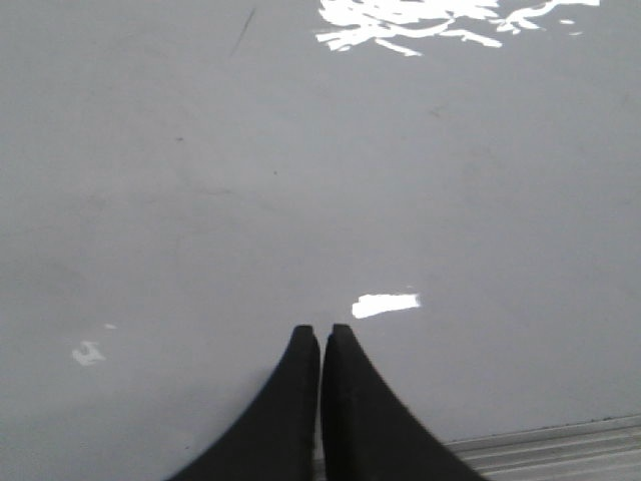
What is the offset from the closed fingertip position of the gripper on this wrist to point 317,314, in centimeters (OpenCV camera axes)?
(-0.1, -0.5, 2.9)

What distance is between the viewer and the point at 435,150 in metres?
0.150

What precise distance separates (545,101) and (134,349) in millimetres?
143

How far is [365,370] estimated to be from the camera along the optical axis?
0.092 m

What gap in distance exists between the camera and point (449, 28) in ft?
0.504

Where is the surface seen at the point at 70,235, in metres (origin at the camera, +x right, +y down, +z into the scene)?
(-0.074, 0.005, 0.148)

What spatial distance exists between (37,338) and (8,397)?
0.73 inches

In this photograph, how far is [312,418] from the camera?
78mm

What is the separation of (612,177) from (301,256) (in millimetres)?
96

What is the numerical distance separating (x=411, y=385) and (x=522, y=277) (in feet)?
0.150

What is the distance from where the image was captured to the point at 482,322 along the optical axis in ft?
0.477

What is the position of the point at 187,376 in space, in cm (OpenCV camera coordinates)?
(-3.9, 4.5, 14.4)

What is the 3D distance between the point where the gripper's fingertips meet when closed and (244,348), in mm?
36

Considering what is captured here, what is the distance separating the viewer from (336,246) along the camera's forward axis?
0.484 ft

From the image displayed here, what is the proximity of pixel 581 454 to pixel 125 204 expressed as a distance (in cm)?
14.9

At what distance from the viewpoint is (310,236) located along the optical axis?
14.8 centimetres

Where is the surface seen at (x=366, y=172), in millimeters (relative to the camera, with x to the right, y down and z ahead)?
(14, -14, 149)

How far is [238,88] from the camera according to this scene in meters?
0.152

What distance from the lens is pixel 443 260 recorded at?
0.482 ft

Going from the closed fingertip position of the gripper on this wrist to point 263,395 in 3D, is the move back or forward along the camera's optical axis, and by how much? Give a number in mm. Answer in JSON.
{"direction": "back", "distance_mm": 34}

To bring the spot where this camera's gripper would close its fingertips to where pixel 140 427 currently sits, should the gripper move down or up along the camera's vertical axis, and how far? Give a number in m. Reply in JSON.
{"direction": "down", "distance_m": 0.026}
